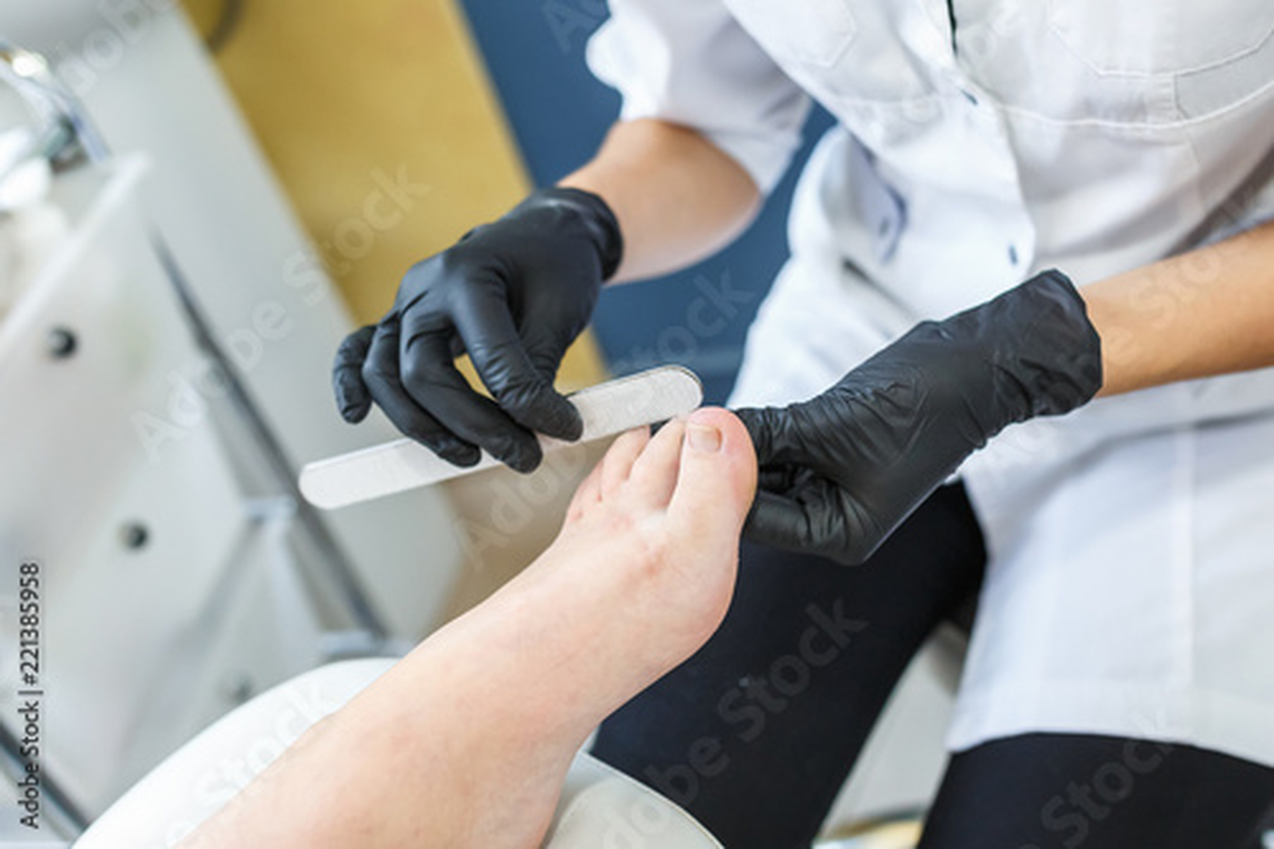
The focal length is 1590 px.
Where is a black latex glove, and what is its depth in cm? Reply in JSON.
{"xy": [916, 419], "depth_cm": 64.0}
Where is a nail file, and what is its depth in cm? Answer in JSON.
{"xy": [429, 467], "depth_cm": 67.9}
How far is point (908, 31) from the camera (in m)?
0.667
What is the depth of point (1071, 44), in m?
0.635
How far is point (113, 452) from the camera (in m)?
0.931
